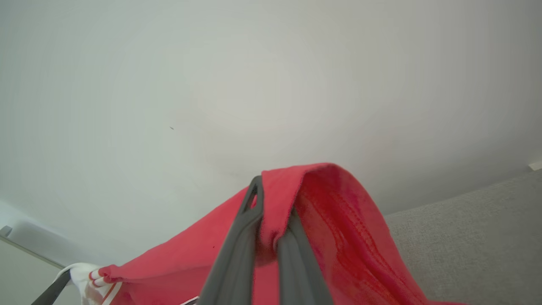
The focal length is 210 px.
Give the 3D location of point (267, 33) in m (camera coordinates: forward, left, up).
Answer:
(0.290, 0.005, 0.189)

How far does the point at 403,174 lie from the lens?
384 mm

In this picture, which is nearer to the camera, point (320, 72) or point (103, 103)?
point (320, 72)

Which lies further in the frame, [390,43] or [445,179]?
[445,179]

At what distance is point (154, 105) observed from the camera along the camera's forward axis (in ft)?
1.381

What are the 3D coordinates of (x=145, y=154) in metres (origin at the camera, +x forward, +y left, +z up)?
(0.515, 0.312, 0.035)

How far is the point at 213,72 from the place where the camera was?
347 millimetres

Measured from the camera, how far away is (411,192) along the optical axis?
1.335ft

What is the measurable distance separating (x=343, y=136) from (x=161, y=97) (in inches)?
13.83

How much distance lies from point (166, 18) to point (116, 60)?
0.482ft

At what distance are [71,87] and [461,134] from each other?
2.454ft

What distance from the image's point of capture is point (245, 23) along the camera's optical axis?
28.9cm

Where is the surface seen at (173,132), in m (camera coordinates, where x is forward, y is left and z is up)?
(0.456, 0.213, 0.078)

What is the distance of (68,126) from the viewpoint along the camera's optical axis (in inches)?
19.56

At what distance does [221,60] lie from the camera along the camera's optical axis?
330 millimetres

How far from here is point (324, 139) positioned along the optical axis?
37.7 centimetres

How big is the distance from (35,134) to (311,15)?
0.718 meters

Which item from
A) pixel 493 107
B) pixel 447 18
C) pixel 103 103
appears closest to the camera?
pixel 447 18

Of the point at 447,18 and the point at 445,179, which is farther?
the point at 445,179

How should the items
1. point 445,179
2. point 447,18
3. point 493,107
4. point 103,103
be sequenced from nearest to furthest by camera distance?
point 447,18 → point 493,107 → point 445,179 → point 103,103

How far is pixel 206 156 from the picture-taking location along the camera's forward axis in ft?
1.567

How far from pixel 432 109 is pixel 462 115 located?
0.043 metres

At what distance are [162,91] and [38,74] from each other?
303mm
